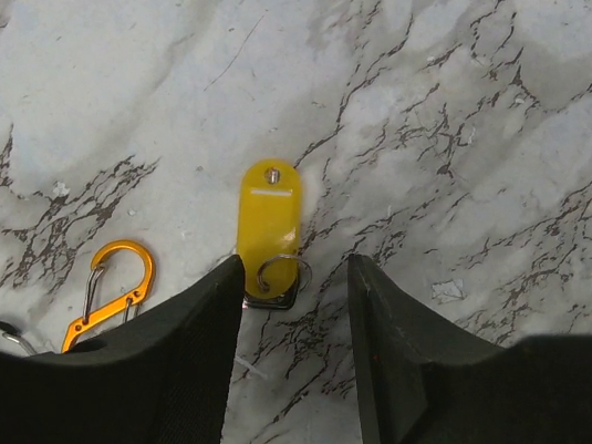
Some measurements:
Is the surface at <9, 368> farther from the camera than the surface at <323, 81>, or is it the other way around? Answer in a sentence.
=> Of the surface at <9, 368> and the surface at <323, 81>, the one farther from the camera is the surface at <323, 81>.
distance camera the surface at <502, 192>
Answer in a sentence.
=> The surface at <502, 192> has a depth from the camera of 150mm.
The surface at <200, 274> is how far from the camera? Answer in a sentence.
=> In camera coordinates, the surface at <200, 274> has a depth of 161mm.
Depth estimate for the surface at <494, 155>, please. Answer in a sentence.
=> The surface at <494, 155> lies at roughly 151mm from the camera.
